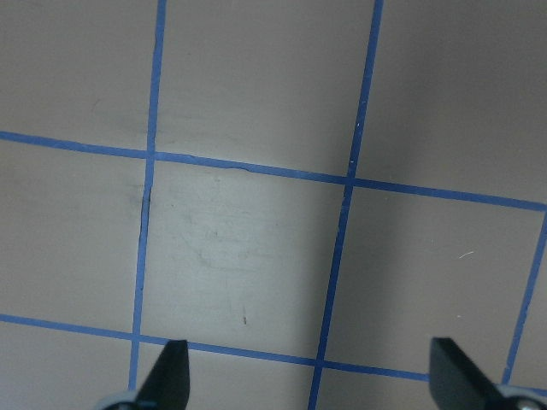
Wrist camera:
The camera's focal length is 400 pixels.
Let me know the depth of pixel [167, 47]. Say it as you would aloud.
Answer:
forty-five centimetres
What's the z-distance of pixel [507, 55] from the camera? Say it as you would aloud.
Answer:
forty-four centimetres
what is distance of pixel [518, 26] to the camera
Say it as you would aloud.
Answer:
forty-four centimetres
distance camera pixel [68, 170]
Say it as you would aloud.
Answer:
forty-eight centimetres
camera to pixel [24, 174] distance pls
Say it as you would aloud.
Answer:
forty-eight centimetres
How far off is pixel [332, 266] from whoever took this picture? Say it as you would aloud.
Answer:
forty-nine centimetres
